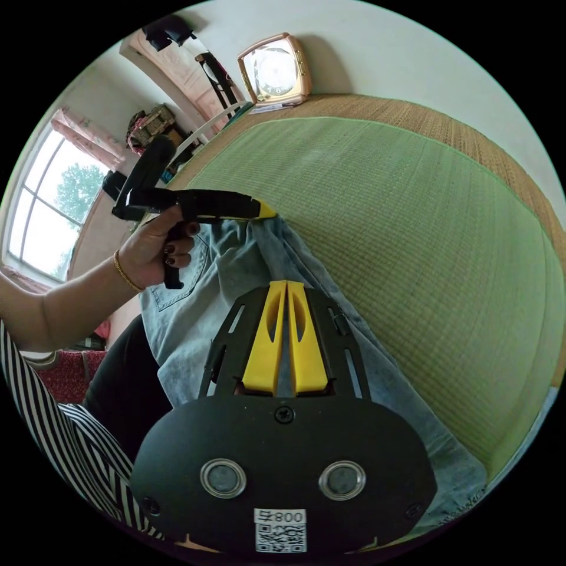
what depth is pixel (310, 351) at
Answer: 7.3cm.
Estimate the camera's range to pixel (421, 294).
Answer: 15.7cm.
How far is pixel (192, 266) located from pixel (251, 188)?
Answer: 20.9cm.
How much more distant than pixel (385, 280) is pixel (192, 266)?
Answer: 11.5cm.
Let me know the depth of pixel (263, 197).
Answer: 29.7cm.
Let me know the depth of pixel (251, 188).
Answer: 32.3cm.
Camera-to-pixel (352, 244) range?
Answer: 20.6cm.
